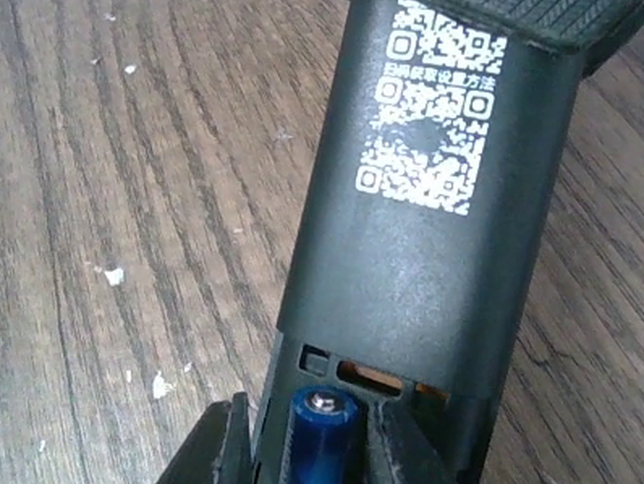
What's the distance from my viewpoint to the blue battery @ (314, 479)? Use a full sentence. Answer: In this image, the depth of the blue battery @ (314, 479) is roughly 93 millimeters.
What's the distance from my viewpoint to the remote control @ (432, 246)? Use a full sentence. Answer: In this image, the depth of the remote control @ (432, 246) is roughly 98 millimeters.
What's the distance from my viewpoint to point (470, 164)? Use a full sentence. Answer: In this image, the depth of point (470, 164) is roughly 95 millimeters.
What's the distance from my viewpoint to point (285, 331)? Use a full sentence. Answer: In this image, the depth of point (285, 331) is roughly 110 millimeters.
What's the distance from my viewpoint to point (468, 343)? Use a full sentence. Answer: In this image, the depth of point (468, 343) is roughly 97 millimeters.
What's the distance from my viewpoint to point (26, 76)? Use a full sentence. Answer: In this image, the depth of point (26, 76) is roughly 201 millimeters.
